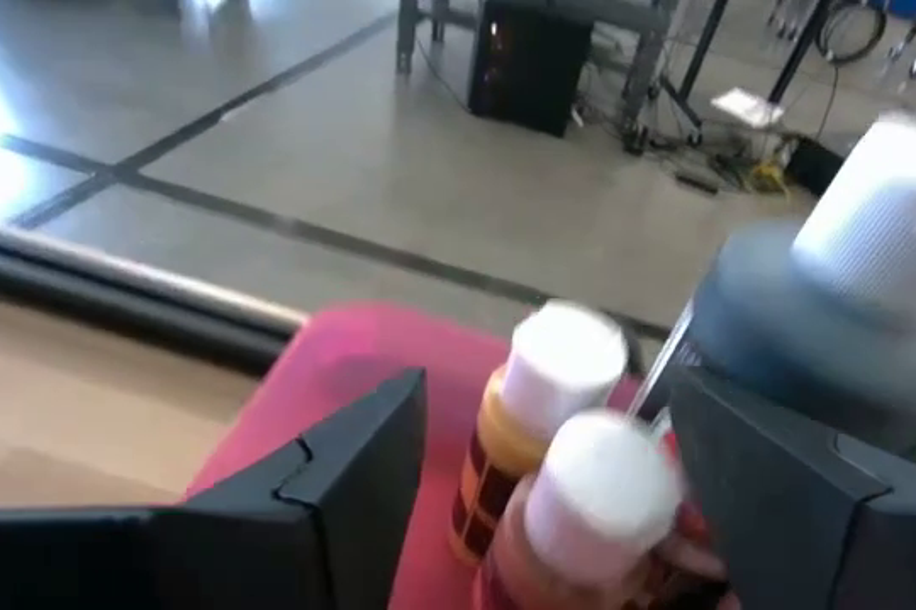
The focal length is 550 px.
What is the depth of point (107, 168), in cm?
170.8
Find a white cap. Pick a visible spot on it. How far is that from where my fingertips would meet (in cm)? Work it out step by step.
Where the fingertips would meet: pixel (562, 393), depth ≈ 10.9 cm
White cap: pixel (604, 497), depth ≈ 10.0 cm
Forward = object depth - fingertip depth = 10.0 - 10.9 = -0.9 cm
Right of the fingertips ≈ 0.7 cm
Down from the fingertips ≈ 1.8 cm
Straight-line distance = √(forward² + right² + down²) = √((-0.9)² + 0.7² + 1.8²) = 2.1 cm
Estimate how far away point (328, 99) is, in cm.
235.0
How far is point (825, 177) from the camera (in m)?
2.515
